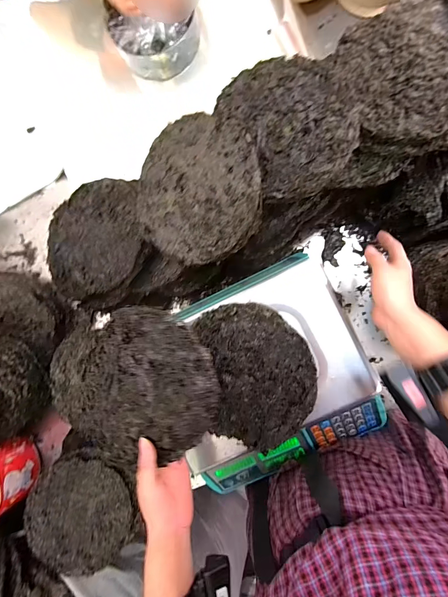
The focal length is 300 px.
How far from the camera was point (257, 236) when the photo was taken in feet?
1.555

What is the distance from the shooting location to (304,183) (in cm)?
39.9

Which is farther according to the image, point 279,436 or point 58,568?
point 58,568

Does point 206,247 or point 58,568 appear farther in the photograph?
point 58,568

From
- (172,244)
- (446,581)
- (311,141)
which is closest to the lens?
(446,581)

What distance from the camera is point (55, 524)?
0.548 m

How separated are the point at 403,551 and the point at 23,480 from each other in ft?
2.326

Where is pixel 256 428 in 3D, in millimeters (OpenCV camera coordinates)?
(49, 193, 431)

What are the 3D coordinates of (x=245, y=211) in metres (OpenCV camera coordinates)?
(0.030, -0.117, 0.405)

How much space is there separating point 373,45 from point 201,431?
58.1cm

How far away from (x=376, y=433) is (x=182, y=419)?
0.341m

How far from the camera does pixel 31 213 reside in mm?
715

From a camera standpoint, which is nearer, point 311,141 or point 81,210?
point 311,141

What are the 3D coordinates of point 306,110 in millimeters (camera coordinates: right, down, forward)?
(112, -255, 408)

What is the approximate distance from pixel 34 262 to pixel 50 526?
0.546 meters

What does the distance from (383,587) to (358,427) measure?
0.303 m

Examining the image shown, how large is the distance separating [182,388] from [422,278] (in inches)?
15.61

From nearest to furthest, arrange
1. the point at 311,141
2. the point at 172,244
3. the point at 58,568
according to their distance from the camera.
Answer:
1. the point at 311,141
2. the point at 172,244
3. the point at 58,568

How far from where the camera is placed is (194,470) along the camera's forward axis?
1.556 ft

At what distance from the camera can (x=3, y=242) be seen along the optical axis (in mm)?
726

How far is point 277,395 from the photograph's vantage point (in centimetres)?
42.7

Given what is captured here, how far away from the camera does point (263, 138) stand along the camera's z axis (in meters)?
0.419

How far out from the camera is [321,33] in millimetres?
646
